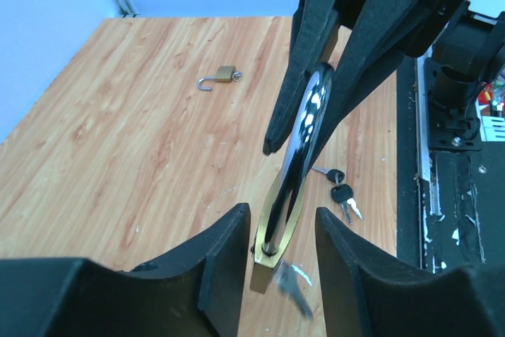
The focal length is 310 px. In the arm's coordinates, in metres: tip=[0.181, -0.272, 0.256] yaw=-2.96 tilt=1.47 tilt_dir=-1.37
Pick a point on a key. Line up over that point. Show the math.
Key: at (335, 174)
Where the gripper would land: (313, 307)
Offset right in the picture ≈ 0.039 m
Offset up in the picture ≈ 0.174 m
Picture right, in the arm's axes = (cos(yaw), sin(yaw)) = (cos(-2.96), sin(-2.96)) = (-0.984, -0.181)
Picture up, in the arm's axes = (-sin(yaw), cos(yaw)) = (0.181, -0.984)
Move = offset right · picture right + offset up · picture up = 0.039 · (-0.984, -0.181) + 0.174 · (0.181, -0.984) = (-0.007, -0.178) m
Target = tip + move = (0.181, -0.272) + (-0.007, -0.178) = (0.174, -0.450) m
Length of the move = √((-0.007)² + (-0.178)²) = 0.178 m
Already lined up (within 0.02 m)? 0.178 ≥ 0.02, so no
